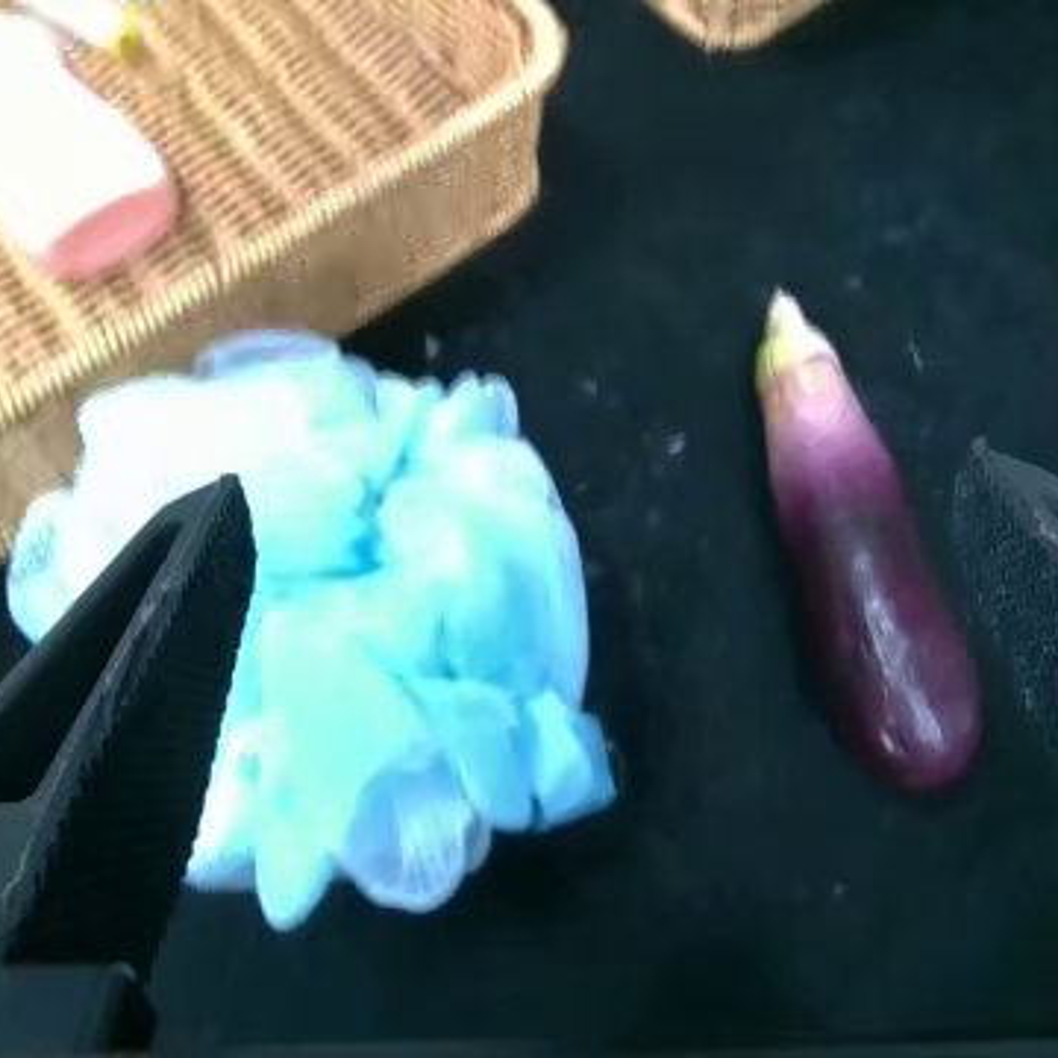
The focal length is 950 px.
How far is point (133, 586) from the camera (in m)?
0.10
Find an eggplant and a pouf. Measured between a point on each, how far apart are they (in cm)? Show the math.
Eggplant: at (868, 574), depth ≈ 27.9 cm
Pouf: at (339, 636), depth ≈ 19.0 cm
Gap in the image plane ≈ 13.8 cm
Depth gap = 27.9 - 19.0 = 8.9 cm
Distance = √(gap in the image plane² + depth gap²) = √(13.8² + 8.9²) = 16.4 cm
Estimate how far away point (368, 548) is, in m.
0.20
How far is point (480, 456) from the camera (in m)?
0.23
